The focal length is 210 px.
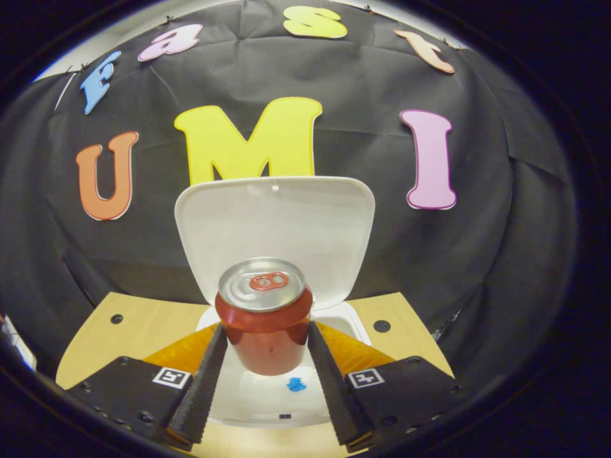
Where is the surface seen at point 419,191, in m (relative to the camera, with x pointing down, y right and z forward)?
(-0.110, 0.296, 0.456)

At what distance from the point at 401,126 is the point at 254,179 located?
452mm

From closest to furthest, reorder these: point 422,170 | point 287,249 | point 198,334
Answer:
1. point 198,334
2. point 287,249
3. point 422,170

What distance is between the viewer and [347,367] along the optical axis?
7.4cm

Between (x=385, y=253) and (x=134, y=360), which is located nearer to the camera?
(x=134, y=360)

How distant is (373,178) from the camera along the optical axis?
0.461m

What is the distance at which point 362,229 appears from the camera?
0.203 metres

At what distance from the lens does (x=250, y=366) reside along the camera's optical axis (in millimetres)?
117

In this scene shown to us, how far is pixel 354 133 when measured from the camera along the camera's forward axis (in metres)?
0.424

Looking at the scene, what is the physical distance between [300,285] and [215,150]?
439 mm

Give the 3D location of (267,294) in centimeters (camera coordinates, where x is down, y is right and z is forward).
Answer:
(4.0, -2.0, 10.4)

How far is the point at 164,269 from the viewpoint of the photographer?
49.7cm

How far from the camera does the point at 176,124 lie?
0.371 metres

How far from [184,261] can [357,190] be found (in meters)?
0.523

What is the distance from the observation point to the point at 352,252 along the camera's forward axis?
8.53 inches

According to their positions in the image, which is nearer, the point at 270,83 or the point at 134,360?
the point at 134,360

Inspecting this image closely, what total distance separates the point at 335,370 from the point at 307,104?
1.677ft
